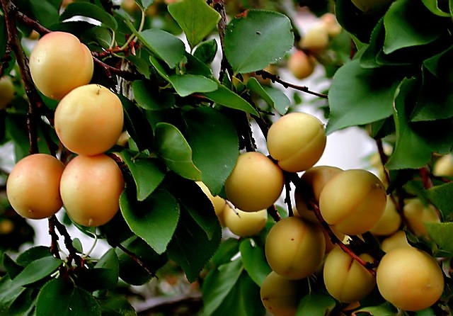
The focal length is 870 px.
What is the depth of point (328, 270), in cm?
61.5
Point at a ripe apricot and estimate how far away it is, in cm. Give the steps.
Pixel: (89, 120)
Edges: (69, 149), (108, 89)
Size in pixels = sqrt((108 - 69)^2 + (149 - 89)^2) = 72 px
Physical size ≈ 4.5 cm
Distance = focal length * physical size / size in pixels = 870 * 4.5 / 72 = 54.4 cm
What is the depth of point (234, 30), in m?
0.646
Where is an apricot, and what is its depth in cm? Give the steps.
Pixel: (91, 189)
Edges: (88, 225), (95, 156)
Size in pixels = sqrt((95 - 88)^2 + (225 - 156)^2) = 69 px
Physical size ≈ 4.4 cm
Distance = focal length * physical size / size in pixels = 870 * 4.4 / 69 = 55.5 cm
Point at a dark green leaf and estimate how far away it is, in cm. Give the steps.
Pixel: (210, 142)
Edges: (202, 108), (221, 189)
Size in pixels = sqrt((221 - 202)^2 + (189 - 108)^2) = 83 px
Physical size ≈ 5.7 cm
Distance = focal length * physical size / size in pixels = 870 * 5.7 / 83 = 59.7 cm
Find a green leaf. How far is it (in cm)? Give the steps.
Pixel: (406, 135)
Edges: (403, 81), (410, 168)
Size in pixels = sqrt((410 - 403)^2 + (168 - 81)^2) = 87 px
Physical size ≈ 5.6 cm
Distance = focal length * physical size / size in pixels = 870 * 5.6 / 87 = 56.0 cm
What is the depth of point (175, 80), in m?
0.577
